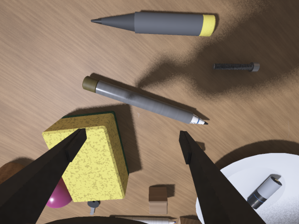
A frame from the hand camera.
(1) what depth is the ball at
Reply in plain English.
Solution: 18.1 centimetres, roughly.
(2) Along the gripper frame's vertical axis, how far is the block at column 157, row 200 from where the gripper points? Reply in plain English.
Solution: Jog 12.8 centimetres down.
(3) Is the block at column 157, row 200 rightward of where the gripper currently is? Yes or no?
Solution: Yes
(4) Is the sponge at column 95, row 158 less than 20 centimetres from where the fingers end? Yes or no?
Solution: Yes
